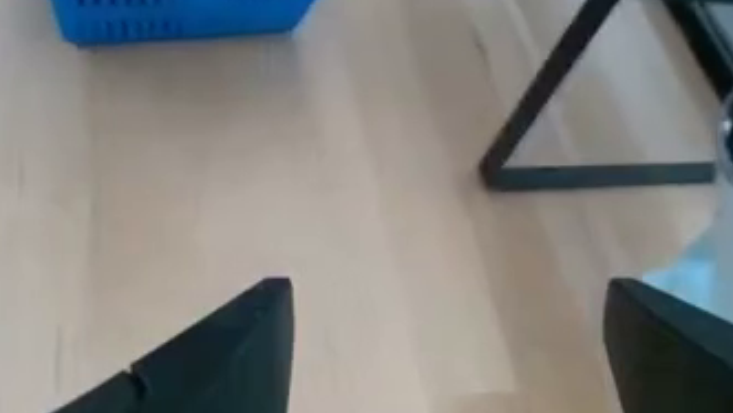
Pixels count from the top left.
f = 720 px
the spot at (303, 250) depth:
34 cm
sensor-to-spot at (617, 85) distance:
49 cm
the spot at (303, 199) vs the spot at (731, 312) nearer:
The spot at (731, 312)
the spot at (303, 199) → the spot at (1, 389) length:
15 cm
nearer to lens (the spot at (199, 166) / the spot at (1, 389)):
The spot at (1, 389)
